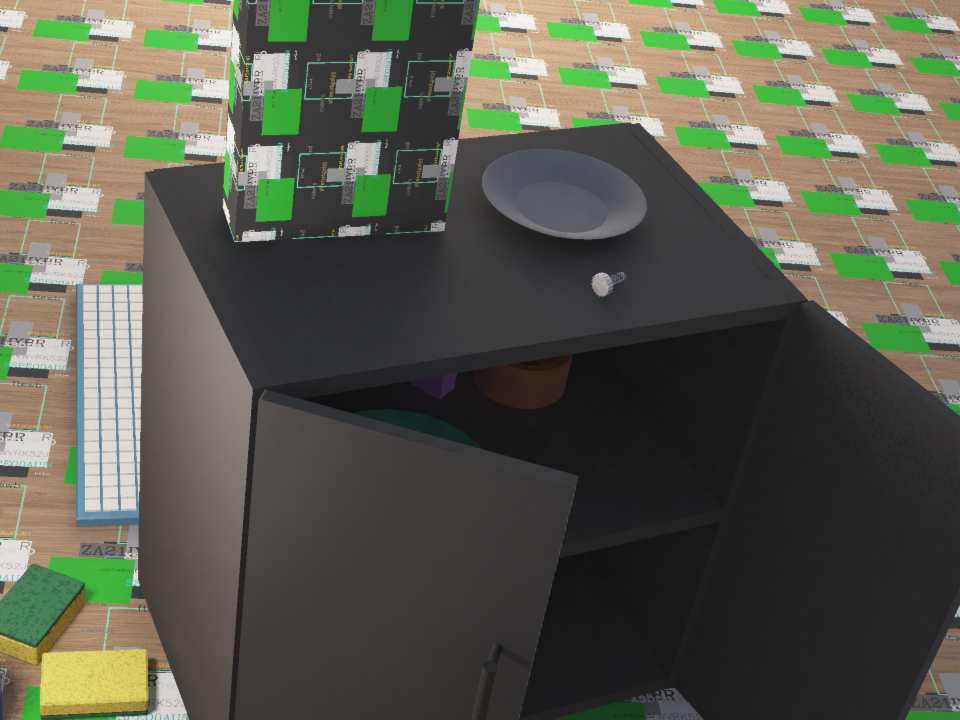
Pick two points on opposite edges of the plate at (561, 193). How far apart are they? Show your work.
True size ≈ 14.6 cm
Edge pixels: (482, 177), (645, 210)
Apparent size = √((645 - 482)² + (210 - 177)²) = 166 px
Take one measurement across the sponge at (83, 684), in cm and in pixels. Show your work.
True size ≈ 9.9 cm
Edge pixels: (41, 686), (147, 682)
Apparent size = √((147 - 41)² + (686 - 682)²) = 106 px
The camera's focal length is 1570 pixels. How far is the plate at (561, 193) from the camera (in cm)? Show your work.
Distance from the camera = focal length · true size / apparent size = 1570 · 14.6 / 166 = 138.1 cm
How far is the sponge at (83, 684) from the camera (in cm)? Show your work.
Distance from the camera = focal length · true size / apparent size = 1570 · 9.9 / 106 = 146.6 cm
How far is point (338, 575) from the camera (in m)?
1.212
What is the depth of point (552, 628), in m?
1.652
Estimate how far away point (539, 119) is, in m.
2.565
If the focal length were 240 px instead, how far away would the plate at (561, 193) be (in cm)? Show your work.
Distance from the camera = focal length · true size / apparent size = 240 · 14.6 / 166 = 21.1 cm
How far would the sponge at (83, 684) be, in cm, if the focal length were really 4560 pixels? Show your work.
Distance from the camera = focal length · true size / apparent size = 4560 · 9.9 / 106 = 425.9 cm
